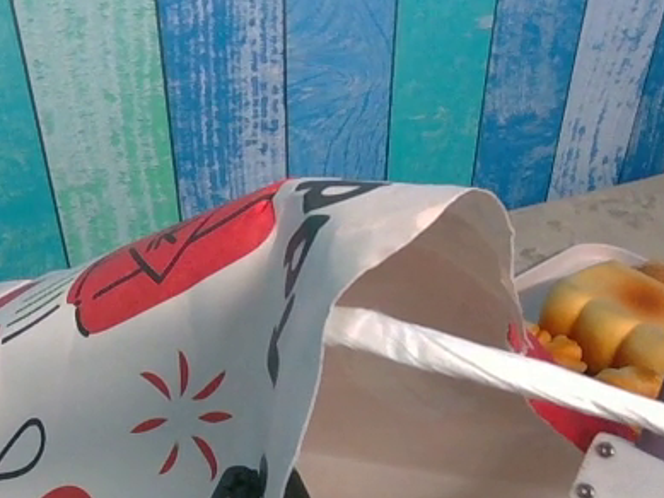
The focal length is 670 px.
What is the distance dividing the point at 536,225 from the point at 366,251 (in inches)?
23.10

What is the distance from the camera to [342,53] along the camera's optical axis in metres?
0.536

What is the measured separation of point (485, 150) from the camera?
2.123 ft

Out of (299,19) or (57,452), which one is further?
(299,19)

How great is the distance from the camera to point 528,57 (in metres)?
0.618

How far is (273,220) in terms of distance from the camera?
120mm

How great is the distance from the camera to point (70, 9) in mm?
432

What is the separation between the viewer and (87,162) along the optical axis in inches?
19.04

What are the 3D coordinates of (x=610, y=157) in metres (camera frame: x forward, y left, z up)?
(0.723, -0.284, 0.093)

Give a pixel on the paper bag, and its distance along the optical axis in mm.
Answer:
(101, 374), 127 mm

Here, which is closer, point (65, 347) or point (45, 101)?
point (65, 347)

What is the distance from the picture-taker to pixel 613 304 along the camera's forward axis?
45.7cm

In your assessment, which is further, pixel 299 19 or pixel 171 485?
pixel 299 19

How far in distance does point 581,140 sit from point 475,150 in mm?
127

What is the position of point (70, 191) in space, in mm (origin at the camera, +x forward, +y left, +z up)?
(488, 198, 44)

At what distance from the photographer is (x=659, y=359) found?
421 mm

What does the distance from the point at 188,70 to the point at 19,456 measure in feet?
1.322

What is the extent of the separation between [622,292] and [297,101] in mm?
275
